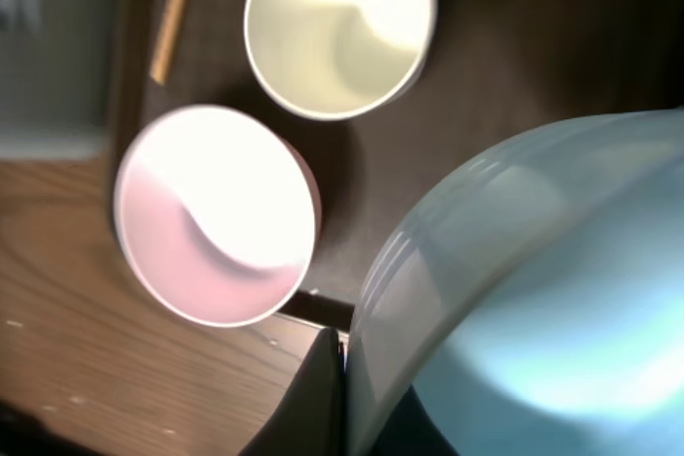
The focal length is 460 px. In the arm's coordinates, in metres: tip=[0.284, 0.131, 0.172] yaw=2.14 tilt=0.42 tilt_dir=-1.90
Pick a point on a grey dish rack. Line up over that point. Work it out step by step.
Grey dish rack: pixel (6, 6)
Where the gripper would land: (429, 228)
Offset right in the picture ≈ -0.219 m
Offset up in the picture ≈ 0.119 m
Picture right, in the arm's axes = (cos(yaw), sin(yaw)) = (cos(2.14), sin(2.14)) = (-0.539, 0.842)
Picture up, in the arm's axes = (-sin(yaw), cos(yaw)) = (-0.842, -0.539)
Move = offset right × picture right + offset up × picture up = -0.219 × (-0.539, 0.842) + 0.119 × (-0.842, -0.539) = (0.018, -0.249) m
New position = tip + move = (0.284, 0.131) + (0.018, -0.249) = (0.302, -0.118) m
Distance to move = √(0.018² + (-0.249)²) = 0.250 m
Already lined up (within 0.02 m)? 0.250 ≥ 0.02, so no
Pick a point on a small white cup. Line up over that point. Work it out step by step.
Small white cup: pixel (339, 23)
Where the gripper would land: (429, 228)
Offset right in the picture ≈ -0.050 m
Offset up in the picture ≈ 0.114 m
Picture right, in the arm's axes = (cos(yaw), sin(yaw)) = (cos(2.14), sin(2.14)) = (-0.539, 0.842)
Picture up, in the arm's axes = (-sin(yaw), cos(yaw)) = (-0.842, -0.539)
Move = offset right × picture right + offset up × picture up = -0.050 × (-0.539, 0.842) + 0.114 × (-0.842, -0.539) = (-0.069, -0.104) m
New position = tip + move = (0.284, 0.131) + (-0.069, -0.104) = (0.215, 0.027) m
Distance to move = √((-0.069)² + (-0.104)²) = 0.125 m
Already lined up (within 0.02 m)? 0.125 ≥ 0.02, so no
